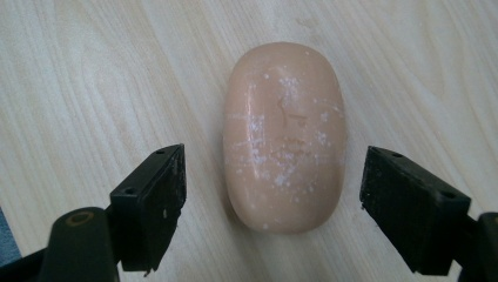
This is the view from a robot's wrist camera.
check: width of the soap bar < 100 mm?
Yep.
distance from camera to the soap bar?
112 mm.
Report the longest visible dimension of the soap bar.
89 mm.
